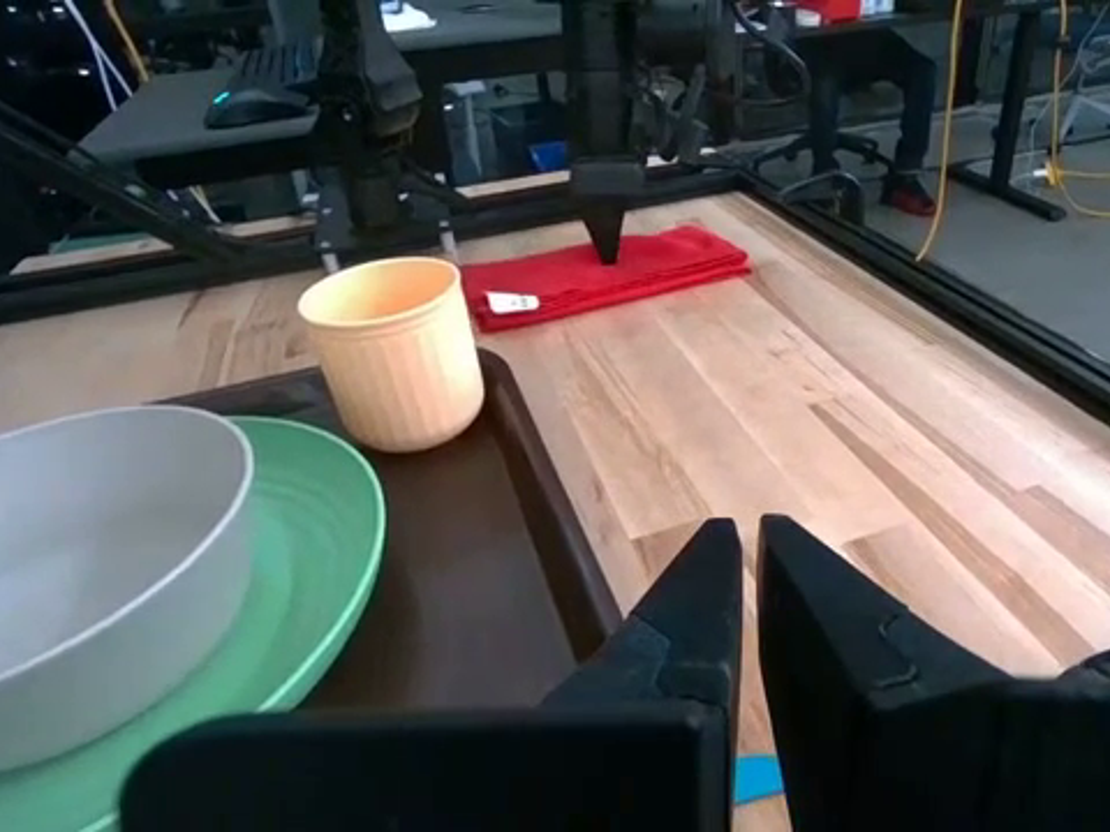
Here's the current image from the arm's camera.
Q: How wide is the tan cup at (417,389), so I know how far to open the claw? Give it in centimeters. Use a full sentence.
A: Side to side, the width of the tan cup at (417,389) is about 7.9 centimeters.
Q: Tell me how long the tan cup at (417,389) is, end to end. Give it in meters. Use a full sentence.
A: Tip to tip, the tan cup at (417,389) measures about 0.113 meters.
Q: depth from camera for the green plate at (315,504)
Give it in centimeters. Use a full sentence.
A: In camera coordinates, the green plate at (315,504) has a depth of 36.8 centimeters.
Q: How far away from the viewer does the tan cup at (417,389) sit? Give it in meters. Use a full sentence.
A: From the viewpoint of this photo, the tan cup at (417,389) is 0.402 meters away.
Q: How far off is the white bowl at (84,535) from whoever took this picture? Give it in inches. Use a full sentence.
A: From the lens, the white bowl at (84,535) is about 13.8 inches away.
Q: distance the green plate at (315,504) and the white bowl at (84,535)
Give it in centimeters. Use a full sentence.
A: In the real scene, the green plate at (315,504) and the white bowl at (84,535) are separated by 10.5 centimeters, point to point.
